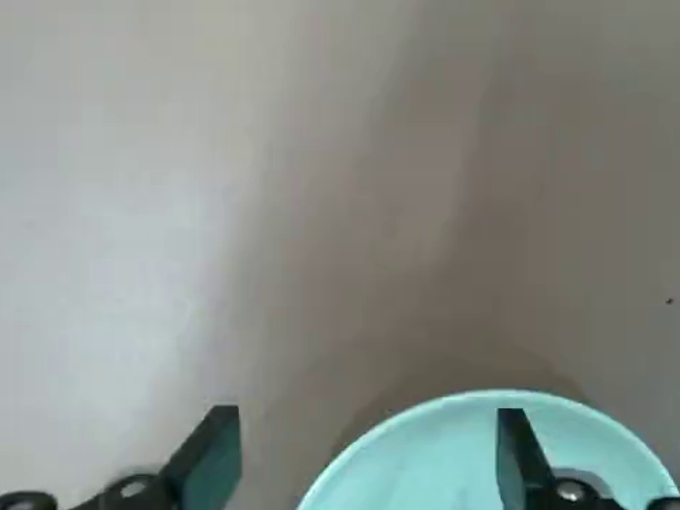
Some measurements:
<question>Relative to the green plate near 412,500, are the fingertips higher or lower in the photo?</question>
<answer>Higher</answer>
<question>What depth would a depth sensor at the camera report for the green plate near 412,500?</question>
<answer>0.274 m</answer>
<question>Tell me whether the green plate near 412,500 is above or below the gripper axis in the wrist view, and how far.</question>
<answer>Down: 0.091 m</answer>
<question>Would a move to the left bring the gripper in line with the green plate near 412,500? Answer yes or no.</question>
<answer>No</answer>
